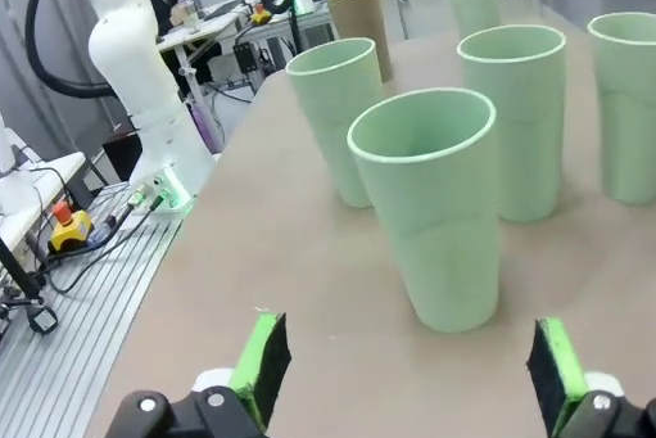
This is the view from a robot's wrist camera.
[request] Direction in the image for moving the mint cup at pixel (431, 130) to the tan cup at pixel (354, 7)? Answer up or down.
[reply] Up.
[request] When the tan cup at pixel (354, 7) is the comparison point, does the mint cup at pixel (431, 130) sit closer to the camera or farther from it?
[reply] Closer.
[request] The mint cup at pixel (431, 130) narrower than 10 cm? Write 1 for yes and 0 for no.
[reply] 1
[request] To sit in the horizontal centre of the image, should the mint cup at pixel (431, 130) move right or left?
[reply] Left.
